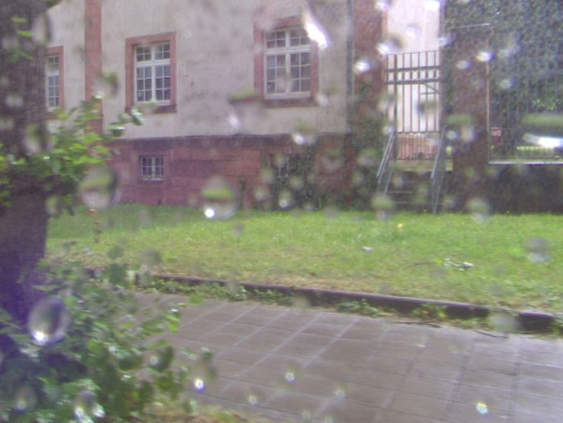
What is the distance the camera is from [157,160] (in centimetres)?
1688

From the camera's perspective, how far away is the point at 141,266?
696 cm

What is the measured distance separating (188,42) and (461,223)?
8.35 m

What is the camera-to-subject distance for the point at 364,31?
1461 centimetres

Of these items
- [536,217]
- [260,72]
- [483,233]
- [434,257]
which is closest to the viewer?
[434,257]

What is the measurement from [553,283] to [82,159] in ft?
15.8

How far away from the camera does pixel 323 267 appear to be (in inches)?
275

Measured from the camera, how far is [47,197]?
2969 millimetres

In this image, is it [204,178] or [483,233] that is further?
[204,178]

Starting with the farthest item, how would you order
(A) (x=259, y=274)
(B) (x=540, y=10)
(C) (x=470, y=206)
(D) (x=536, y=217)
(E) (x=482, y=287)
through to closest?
(B) (x=540, y=10) > (C) (x=470, y=206) > (D) (x=536, y=217) > (A) (x=259, y=274) > (E) (x=482, y=287)

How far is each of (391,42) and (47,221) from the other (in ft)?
44.3

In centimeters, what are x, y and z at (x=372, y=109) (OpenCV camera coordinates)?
(195, -218, 1467)

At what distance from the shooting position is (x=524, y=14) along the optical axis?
28570 mm

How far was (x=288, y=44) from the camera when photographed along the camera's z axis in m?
15.4

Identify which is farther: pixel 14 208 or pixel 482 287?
pixel 482 287

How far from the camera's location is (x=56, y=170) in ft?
9.37

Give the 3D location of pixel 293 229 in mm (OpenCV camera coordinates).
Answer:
(151, 248, 9941)

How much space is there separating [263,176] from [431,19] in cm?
869

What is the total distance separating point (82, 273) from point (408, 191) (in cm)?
882

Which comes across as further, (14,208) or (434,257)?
(434,257)

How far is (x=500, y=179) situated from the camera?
14.0 metres

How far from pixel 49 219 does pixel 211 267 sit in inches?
156

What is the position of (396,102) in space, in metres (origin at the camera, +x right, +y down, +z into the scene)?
(2.60, -2.45, 15.61)
